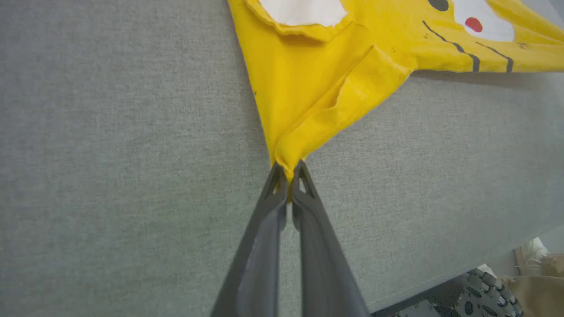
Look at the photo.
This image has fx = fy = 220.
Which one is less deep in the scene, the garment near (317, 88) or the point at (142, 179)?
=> Depth-wise, of the garment near (317, 88) and the point at (142, 179), the nearer is the point at (142, 179).
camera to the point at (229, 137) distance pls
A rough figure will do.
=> The point at (229, 137) appears at a camera distance of 14cm.
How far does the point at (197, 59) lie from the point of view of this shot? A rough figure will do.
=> Seen from the camera, the point at (197, 59) lies at a depth of 14cm.
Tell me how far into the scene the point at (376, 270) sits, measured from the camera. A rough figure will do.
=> The point at (376, 270) sits 15cm from the camera.
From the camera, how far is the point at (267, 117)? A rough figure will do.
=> The distance from the camera to the point at (267, 117) is 14cm.
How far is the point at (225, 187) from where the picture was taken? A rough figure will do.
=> From the look of it, the point at (225, 187) is 13cm from the camera.
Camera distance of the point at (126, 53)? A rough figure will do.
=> Looking through the camera, the point at (126, 53) is about 13cm away.
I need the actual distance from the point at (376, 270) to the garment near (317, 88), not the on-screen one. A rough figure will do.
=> As the crow flies, the point at (376, 270) to the garment near (317, 88) is 14cm.
